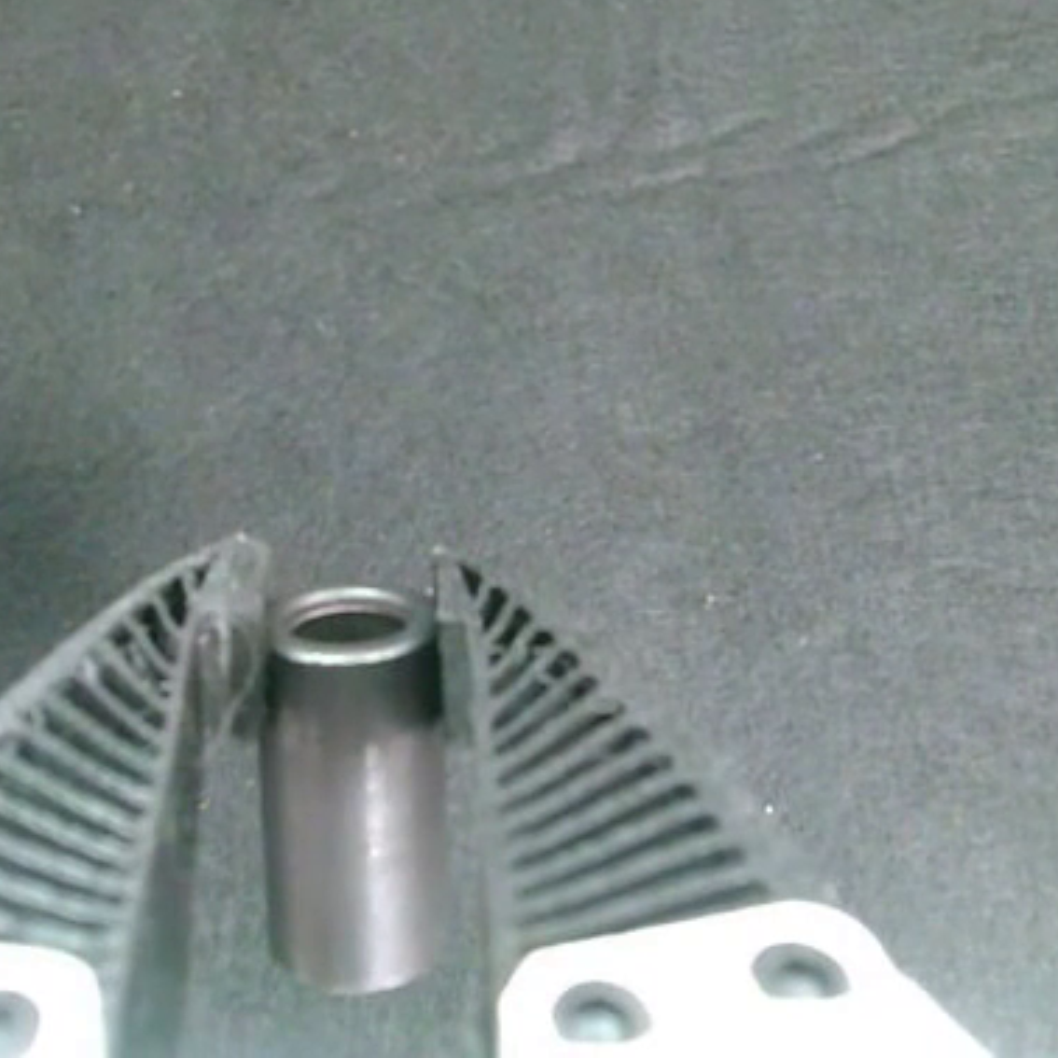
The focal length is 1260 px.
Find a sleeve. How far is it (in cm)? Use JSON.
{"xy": [342, 779], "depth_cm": 12.5}
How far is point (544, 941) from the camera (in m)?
0.08
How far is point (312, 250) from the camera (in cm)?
22.4
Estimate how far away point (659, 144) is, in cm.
23.1
